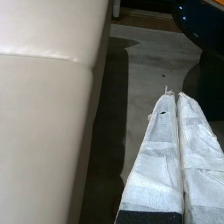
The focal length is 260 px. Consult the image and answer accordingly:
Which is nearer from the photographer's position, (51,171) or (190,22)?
(51,171)

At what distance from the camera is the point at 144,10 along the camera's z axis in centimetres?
209.7

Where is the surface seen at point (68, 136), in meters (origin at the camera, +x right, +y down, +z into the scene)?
(-0.068, 0.039, 0.431)

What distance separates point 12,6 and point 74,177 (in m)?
0.632

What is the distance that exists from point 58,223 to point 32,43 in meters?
0.471

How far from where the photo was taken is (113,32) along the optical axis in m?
1.739

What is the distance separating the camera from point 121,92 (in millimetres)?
1253

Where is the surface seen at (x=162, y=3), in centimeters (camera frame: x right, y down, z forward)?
(40.8, -87.4, 204.7)

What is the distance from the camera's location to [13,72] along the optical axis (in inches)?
21.97

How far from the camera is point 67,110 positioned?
48.0 centimetres

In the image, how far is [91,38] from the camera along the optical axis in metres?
0.717

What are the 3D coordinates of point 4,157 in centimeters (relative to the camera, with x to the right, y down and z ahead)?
(-14.9, 6.4, 38.7)

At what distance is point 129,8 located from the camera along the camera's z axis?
2.102 meters

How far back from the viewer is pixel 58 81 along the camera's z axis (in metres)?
0.546

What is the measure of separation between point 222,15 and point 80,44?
592mm

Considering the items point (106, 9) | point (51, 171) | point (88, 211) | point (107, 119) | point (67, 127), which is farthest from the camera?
point (107, 119)

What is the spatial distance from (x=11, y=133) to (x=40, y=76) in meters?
0.170

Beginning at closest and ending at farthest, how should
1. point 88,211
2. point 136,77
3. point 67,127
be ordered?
point 67,127
point 88,211
point 136,77

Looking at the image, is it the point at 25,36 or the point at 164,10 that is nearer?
the point at 25,36

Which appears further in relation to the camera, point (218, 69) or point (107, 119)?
point (107, 119)

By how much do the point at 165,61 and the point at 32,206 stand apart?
51.77 inches

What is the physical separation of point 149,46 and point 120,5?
65.3 centimetres

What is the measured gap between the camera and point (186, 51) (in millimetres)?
1627
